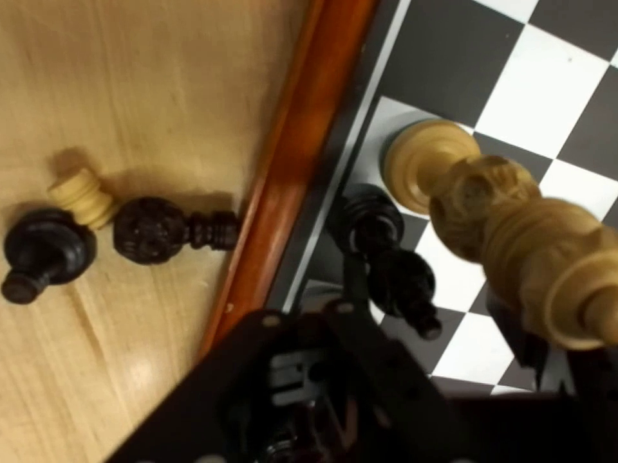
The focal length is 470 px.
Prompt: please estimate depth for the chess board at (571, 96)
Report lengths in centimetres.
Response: 17.3 cm

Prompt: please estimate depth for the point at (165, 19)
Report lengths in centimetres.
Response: 16.6 cm

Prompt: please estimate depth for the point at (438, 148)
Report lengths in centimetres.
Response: 16.4 cm

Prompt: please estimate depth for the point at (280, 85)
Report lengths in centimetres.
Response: 17.8 cm

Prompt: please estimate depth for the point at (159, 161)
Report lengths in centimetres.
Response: 18.8 cm

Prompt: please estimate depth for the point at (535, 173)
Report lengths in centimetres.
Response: 18.7 cm

